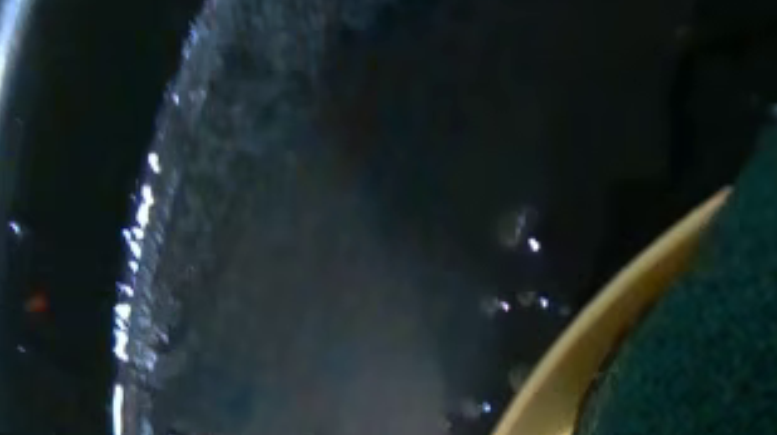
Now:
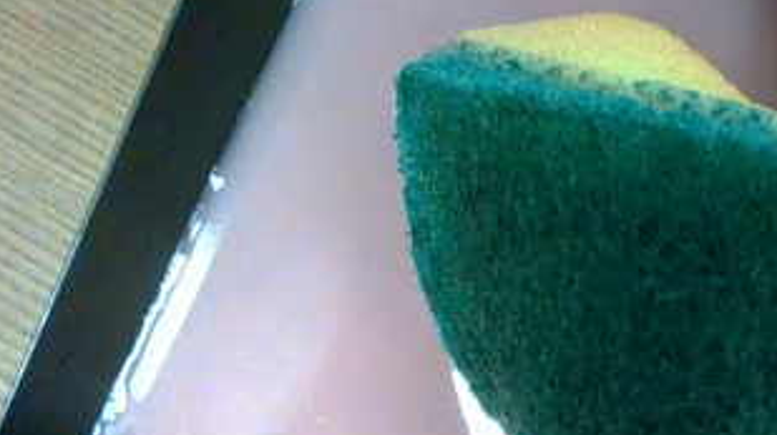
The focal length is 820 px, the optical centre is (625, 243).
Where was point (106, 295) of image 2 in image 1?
out of view
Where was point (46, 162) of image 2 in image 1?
out of view
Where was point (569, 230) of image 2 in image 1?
moved
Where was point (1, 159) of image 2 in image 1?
out of view
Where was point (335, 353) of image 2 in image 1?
out of view
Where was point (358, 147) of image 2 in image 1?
out of view
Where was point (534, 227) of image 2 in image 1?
moved
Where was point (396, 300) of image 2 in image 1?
out of view
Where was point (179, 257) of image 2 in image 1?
out of view
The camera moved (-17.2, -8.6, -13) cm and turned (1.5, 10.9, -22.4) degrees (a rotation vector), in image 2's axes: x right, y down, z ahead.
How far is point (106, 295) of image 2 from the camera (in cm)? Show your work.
In image 1: out of view, so can't triangulate
Depth: about 22.6 cm
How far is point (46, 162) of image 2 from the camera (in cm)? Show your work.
In image 1: out of view, so can't triangulate
Depth: about 24.7 cm
